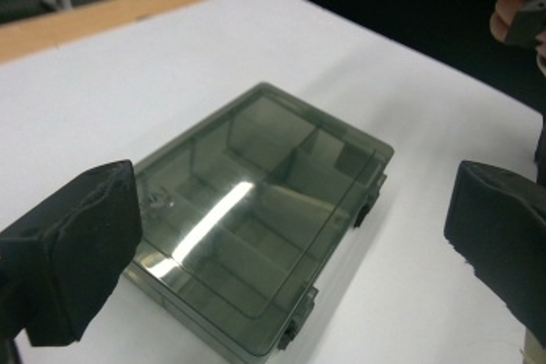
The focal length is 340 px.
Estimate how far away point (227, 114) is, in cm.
27.8
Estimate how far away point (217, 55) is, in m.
0.416
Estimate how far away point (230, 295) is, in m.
0.175
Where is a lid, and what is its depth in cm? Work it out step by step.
Pixel: (254, 188)
Edges: (166, 148), (327, 257)
Size in the image = √((327 − 166)² + (257 − 148)²) = 194 px
True size ≈ 13.1 cm
Distance from the camera = focal length × true size / size in the image = 340 × 13.1 / 194 = 23.0 cm
